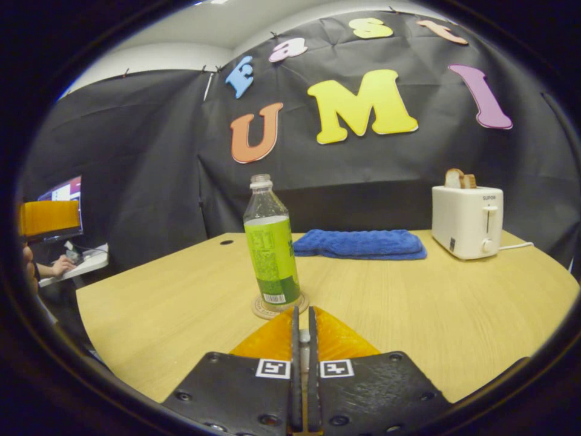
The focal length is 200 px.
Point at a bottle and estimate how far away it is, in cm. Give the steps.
Position in the image: (267, 218)
Edges: (248, 246), (291, 239)
Apparent size = √((291 - 248)² + (246 - 239)²) = 44 px
True size ≈ 5.5 cm
Depth = focal length · true size / apparent size = 200 · 5.5 / 44 = 25.0 cm
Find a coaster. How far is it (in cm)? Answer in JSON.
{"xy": [267, 313], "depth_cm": 26.2}
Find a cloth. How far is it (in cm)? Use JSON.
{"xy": [377, 244], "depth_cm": 47.2}
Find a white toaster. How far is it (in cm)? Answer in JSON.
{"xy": [466, 227], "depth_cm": 29.2}
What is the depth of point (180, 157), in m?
0.899
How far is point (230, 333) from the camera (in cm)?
22.2
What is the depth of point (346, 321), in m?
0.230
